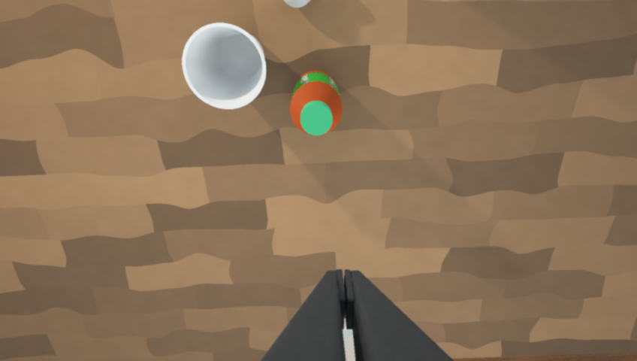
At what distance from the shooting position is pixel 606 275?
587mm

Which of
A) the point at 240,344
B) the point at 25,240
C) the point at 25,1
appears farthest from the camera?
the point at 240,344

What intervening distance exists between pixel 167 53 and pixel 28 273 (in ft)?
1.33

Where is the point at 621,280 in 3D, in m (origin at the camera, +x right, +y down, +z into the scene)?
(0.467, 0.153, 0.591)

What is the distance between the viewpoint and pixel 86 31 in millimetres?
439

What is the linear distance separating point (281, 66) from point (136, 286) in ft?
1.31

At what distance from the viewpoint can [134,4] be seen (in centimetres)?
42.7

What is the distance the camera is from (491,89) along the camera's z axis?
47.0 centimetres

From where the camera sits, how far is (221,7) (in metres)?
0.43

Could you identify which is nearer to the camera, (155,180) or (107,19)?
(107,19)

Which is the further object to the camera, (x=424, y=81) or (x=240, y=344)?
(x=240, y=344)

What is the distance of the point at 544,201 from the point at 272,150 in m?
0.38

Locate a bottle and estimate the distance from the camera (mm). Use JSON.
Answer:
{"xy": [315, 103], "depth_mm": 352}

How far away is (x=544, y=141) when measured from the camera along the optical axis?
498mm

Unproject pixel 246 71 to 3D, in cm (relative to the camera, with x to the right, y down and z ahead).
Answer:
(-8.5, -12.9, 45.4)

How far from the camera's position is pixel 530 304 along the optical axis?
610mm

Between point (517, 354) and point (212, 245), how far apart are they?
542 mm

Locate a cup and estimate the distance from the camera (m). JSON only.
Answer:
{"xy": [224, 65], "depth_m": 0.451}

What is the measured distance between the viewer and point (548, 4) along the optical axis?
0.43 meters
